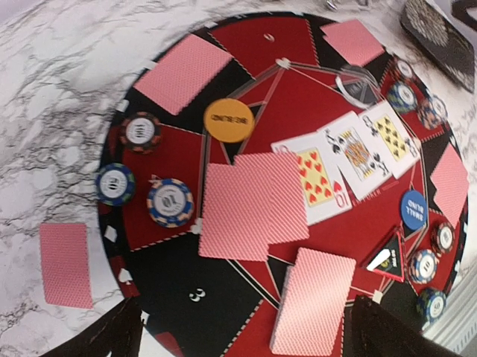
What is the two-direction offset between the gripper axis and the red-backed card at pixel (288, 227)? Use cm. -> Right by 4.2 centimeters, down by 5.0 centimeters
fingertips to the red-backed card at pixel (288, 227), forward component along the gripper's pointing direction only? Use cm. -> ~13.6 centimeters
